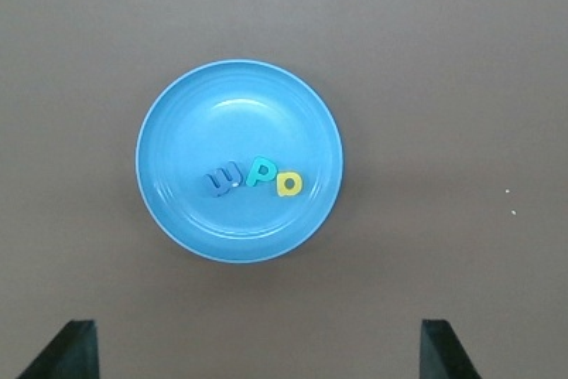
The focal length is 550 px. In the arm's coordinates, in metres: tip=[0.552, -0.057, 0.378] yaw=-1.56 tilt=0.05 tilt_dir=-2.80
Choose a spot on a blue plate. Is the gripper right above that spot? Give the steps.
Blue plate: pixel (229, 112)
Where the gripper would land: (278, 136)
Offset right in the picture ≈ -0.047 m
Offset up in the picture ≈ 0.025 m
Picture right, in the arm's axes = (cos(yaw), sin(yaw)) = (cos(-1.56), sin(-1.56)) = (0.011, -1.000)
Picture up, in the arm's axes = (-sin(yaw), cos(yaw)) = (1.000, 0.011)
Move = offset right × picture right + offset up × picture up = -0.047 × (0.011, -1.000) + 0.025 × (1.000, 0.011) = (0.024, 0.047) m
Target = tip + move = (0.552, -0.057) + (0.024, 0.047) = (0.576, -0.010) m
Distance to move = √(0.024² + 0.047²) = 0.053 m
Lined up (within 0.02 m)? 0.053 ≥ 0.02, so no
